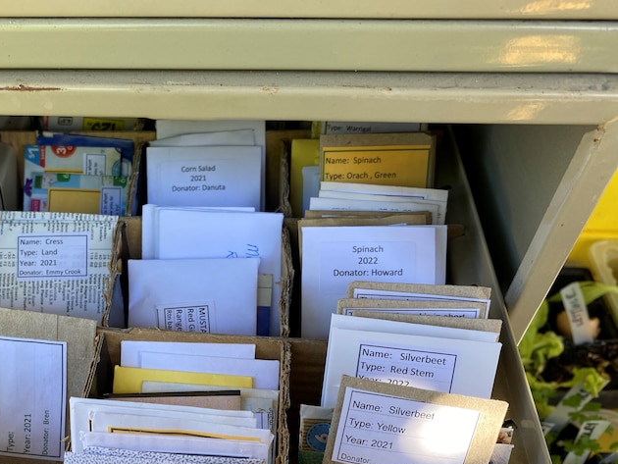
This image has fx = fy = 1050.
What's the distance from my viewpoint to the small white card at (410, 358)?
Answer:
72.2 cm.
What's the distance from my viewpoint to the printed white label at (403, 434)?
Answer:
69.5 cm.
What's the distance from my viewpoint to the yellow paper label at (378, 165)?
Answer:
87.5 cm.
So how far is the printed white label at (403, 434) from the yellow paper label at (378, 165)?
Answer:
27.3 cm.
